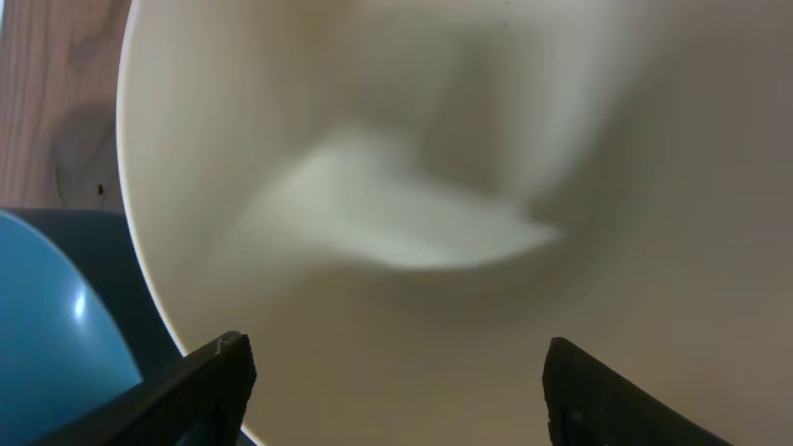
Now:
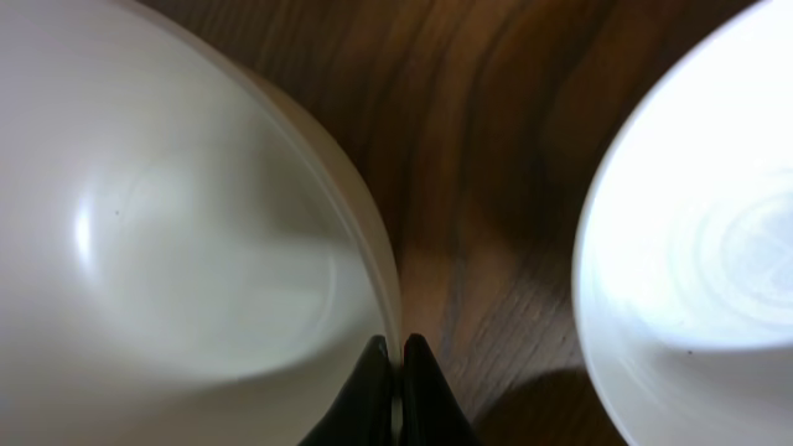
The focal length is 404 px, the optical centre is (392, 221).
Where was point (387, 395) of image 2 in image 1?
on the gripper
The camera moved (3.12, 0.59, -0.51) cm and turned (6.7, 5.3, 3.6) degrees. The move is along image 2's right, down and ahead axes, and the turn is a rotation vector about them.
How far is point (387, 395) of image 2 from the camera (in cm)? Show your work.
Same point in image 1: it moves with the camera, so can't triangulate
Estimated depth ≈ 7.3 cm
